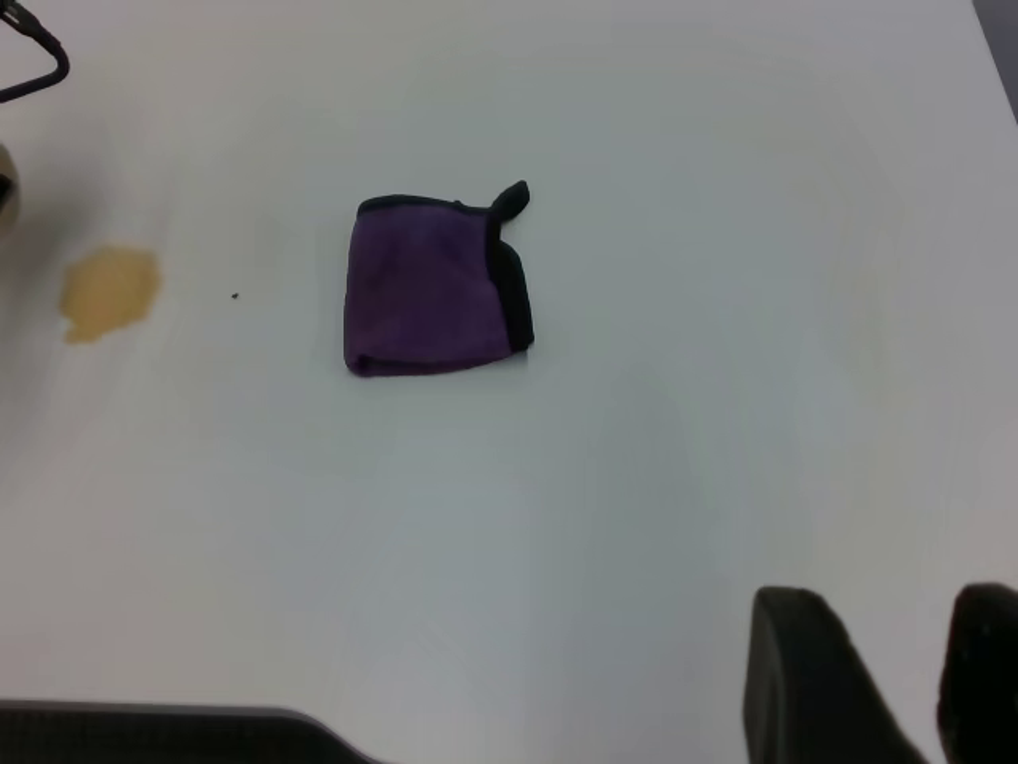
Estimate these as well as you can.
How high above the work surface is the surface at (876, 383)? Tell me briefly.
Its height is 0.000 m.
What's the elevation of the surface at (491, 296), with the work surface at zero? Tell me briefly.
It's 0.016 m up.
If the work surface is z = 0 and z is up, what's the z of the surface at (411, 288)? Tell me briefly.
Its height is 0.018 m.
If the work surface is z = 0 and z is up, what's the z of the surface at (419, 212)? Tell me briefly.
Its height is 0.017 m.
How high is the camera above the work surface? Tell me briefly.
The camera is at 0.471 m.
